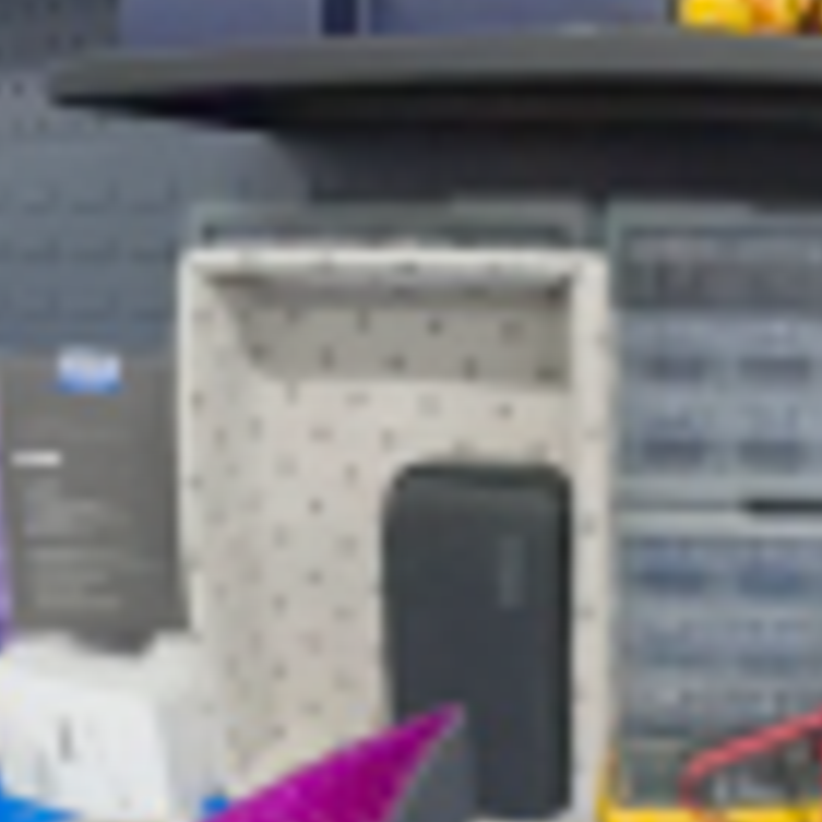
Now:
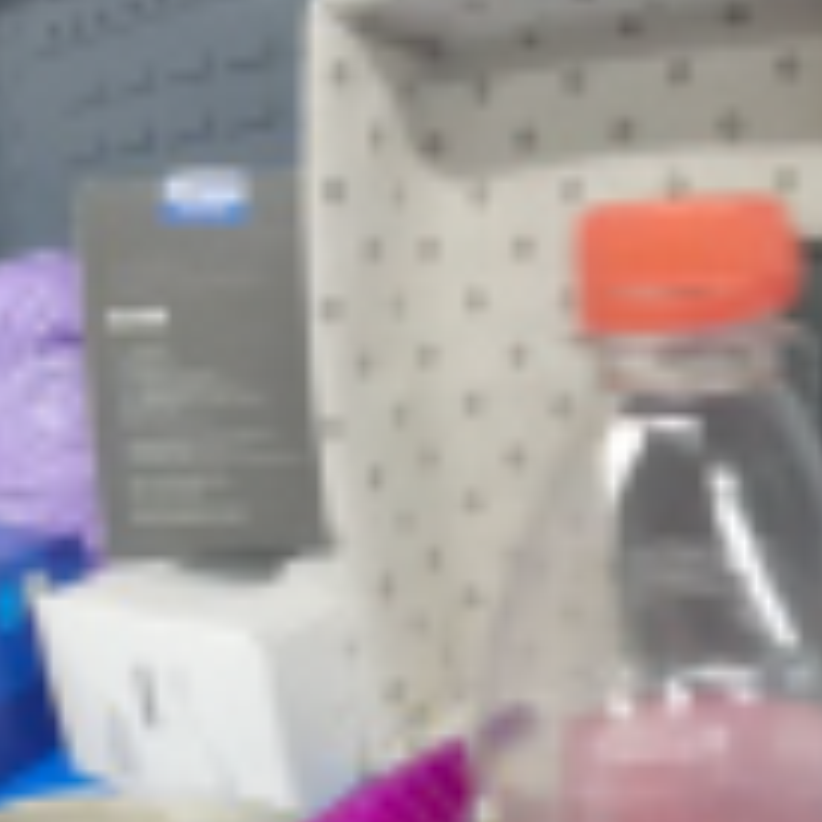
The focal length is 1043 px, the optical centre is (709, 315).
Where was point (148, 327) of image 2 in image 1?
[46, 465]
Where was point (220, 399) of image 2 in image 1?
[100, 519]
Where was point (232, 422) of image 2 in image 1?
[109, 537]
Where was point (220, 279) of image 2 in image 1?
[100, 434]
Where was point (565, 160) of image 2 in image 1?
[354, 378]
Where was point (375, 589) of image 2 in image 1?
[222, 668]
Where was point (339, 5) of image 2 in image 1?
[201, 268]
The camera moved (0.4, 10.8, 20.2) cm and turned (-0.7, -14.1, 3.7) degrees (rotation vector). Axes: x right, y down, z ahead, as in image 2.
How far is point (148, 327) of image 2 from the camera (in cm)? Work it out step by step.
Same point in image 1: (46, 465)
Lens distortion: too large to triangulate
Estimated depth ≈ 46.0 cm
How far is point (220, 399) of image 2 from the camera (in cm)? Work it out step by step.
Same point in image 1: (100, 519)
Lens distortion: too large to triangulate
Estimated depth ≈ 46.7 cm
